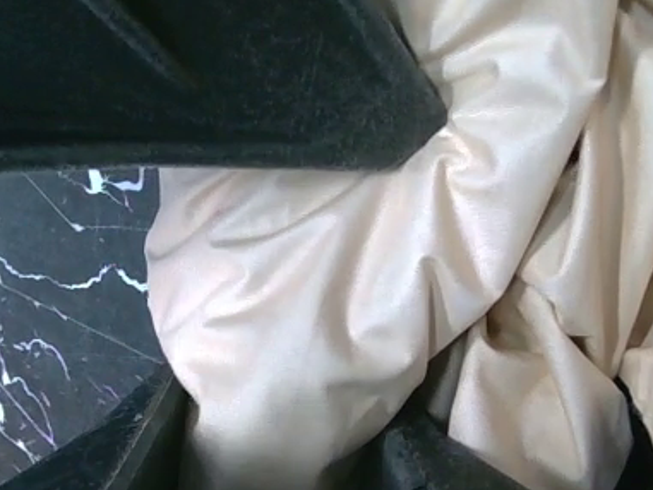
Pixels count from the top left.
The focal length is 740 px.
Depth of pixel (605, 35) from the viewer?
Roughly 10.4 centimeters.
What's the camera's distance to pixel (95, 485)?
Roughly 8.7 centimeters.
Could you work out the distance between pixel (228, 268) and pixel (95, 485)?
Roughly 3.8 centimeters.
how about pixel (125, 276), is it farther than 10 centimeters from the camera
Yes.
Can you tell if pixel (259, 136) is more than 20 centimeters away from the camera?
No.
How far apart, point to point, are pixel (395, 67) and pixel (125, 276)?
Roughly 14.3 centimeters.
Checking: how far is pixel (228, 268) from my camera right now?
Roughly 11.1 centimeters.
